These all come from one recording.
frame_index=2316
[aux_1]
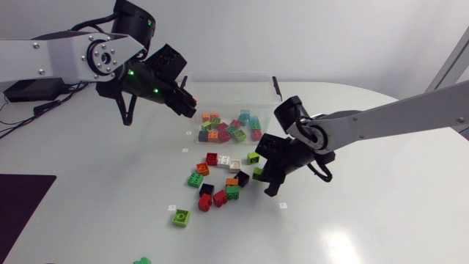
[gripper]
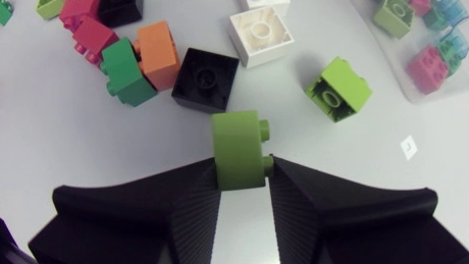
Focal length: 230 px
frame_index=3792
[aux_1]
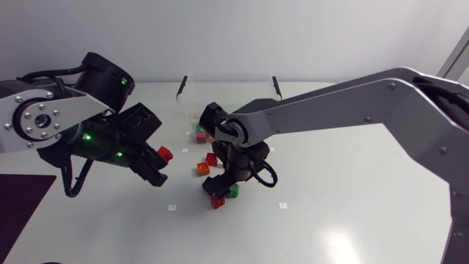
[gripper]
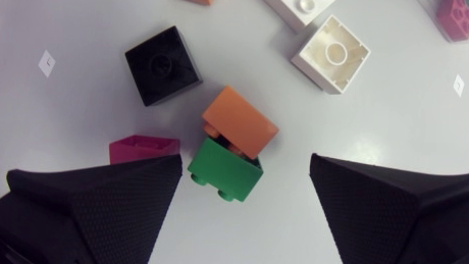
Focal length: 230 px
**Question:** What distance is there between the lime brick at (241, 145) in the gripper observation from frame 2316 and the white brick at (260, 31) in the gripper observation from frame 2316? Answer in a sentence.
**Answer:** They're about 8.7 cm apart.

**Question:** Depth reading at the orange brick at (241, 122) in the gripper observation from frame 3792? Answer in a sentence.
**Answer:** Its depth is about 10.6 cm.

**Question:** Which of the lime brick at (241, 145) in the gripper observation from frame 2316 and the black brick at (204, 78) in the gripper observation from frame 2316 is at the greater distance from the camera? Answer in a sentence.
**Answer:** It would be the black brick.

